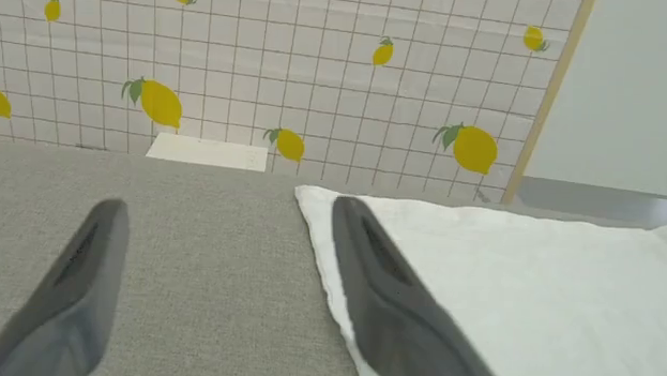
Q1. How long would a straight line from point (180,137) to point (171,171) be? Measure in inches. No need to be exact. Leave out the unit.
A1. 22

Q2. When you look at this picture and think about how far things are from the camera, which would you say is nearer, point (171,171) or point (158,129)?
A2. point (171,171)

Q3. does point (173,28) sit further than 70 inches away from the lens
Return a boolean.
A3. False

